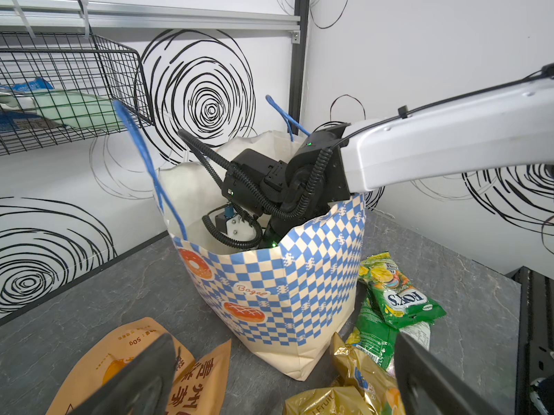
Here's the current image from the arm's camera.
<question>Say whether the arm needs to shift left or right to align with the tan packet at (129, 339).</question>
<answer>Going by the photo, left.</answer>
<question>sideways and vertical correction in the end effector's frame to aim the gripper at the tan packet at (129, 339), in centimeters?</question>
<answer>The gripper should go 23.2 centimeters left and 23.0 centimeters down.</answer>
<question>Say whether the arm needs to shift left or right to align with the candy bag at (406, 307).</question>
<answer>Going by the photo, right.</answer>
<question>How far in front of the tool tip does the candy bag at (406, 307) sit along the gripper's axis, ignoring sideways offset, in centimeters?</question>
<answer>That'd be 23.7 centimeters.</answer>
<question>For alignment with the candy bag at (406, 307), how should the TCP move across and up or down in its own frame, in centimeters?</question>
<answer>In the end effector's frame, pointing the fingers straight at the candy bag at (406, 307) calls for a shift of 22.2 centimeters right and 24.5 centimeters down.</answer>
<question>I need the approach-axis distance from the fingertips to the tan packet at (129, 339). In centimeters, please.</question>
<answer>Approximately 17.2 centimeters.</answer>
